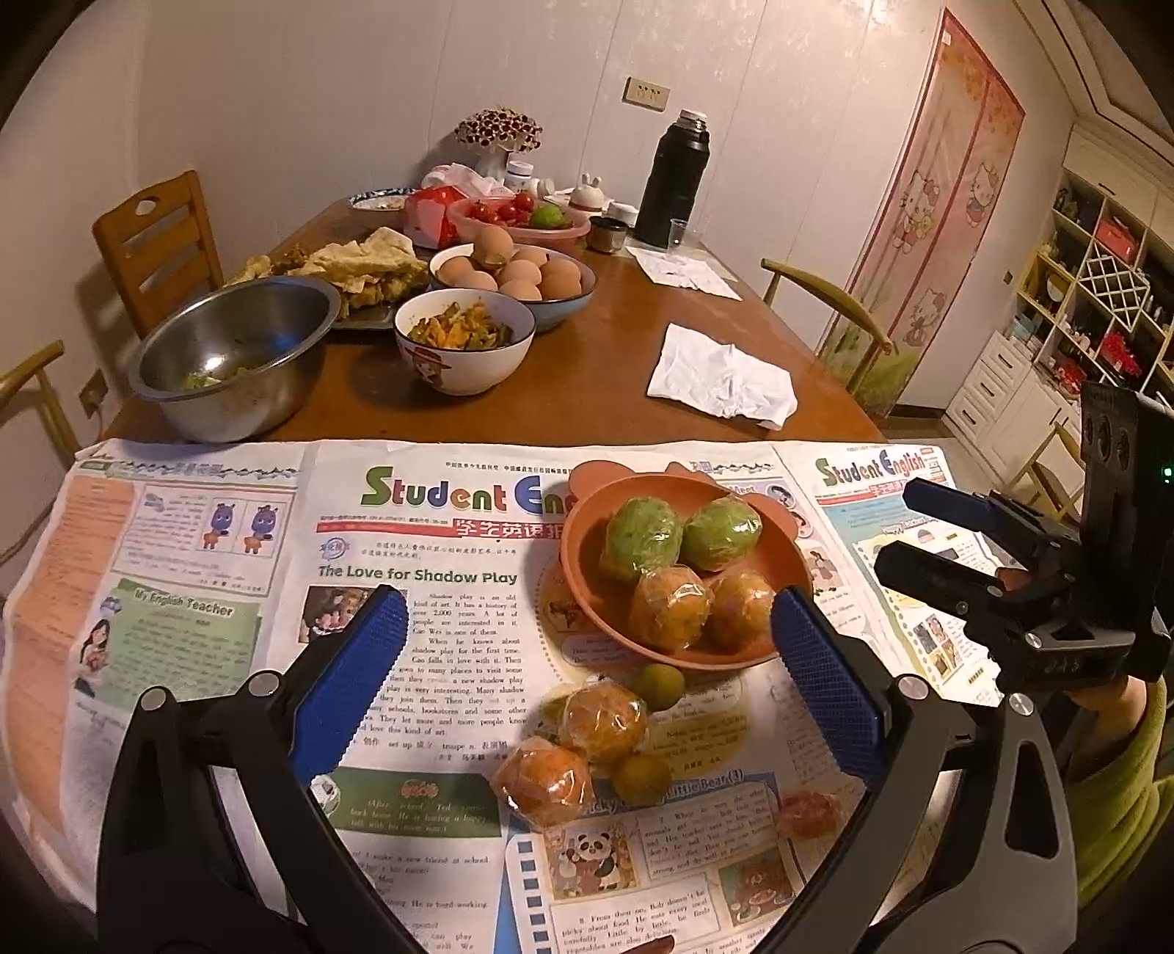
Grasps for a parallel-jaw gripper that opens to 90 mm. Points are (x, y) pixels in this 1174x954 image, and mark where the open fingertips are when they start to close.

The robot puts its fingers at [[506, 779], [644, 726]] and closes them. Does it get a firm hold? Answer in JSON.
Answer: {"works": false, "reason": "finger_hits_object"}

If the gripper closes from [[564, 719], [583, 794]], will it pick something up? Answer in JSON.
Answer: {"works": false, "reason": "too_narrow"}

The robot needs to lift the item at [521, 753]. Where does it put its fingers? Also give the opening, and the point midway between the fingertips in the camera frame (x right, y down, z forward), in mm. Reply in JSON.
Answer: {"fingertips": [[555, 677], [594, 837]], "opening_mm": 82, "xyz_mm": [-6, 130, 174]}

